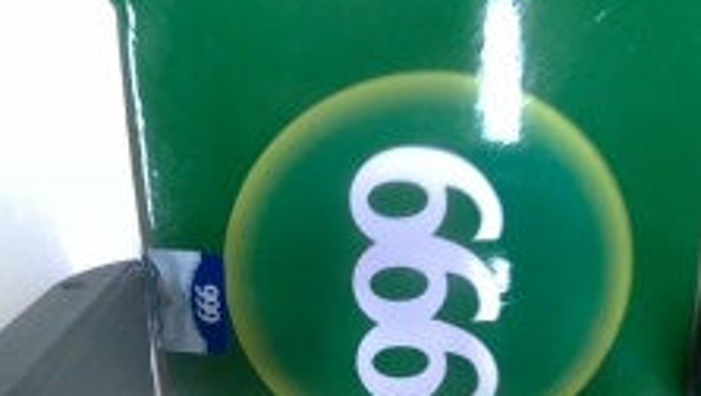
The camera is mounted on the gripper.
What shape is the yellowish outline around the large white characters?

A circle

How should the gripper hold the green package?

Grip it gently but firmly by its edges so the shiny surface doesn't slip or get crushed.

If you measured from the camera, would point (45, 174) or the small blue label @ (202, 303) be closer? Answer in a sentence.

Of point (45, 174) and the small blue label @ (202, 303), nearest the camera position is the small blue label @ (202, 303).

Compare the depth of point (451, 262) and point (117, 202); which is closer to the camera? Answer in a sentence.

Of the two, point (451, 262) and point (117, 202), the one nearest the camera is point (451, 262).

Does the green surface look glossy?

Yes, it looks glossy

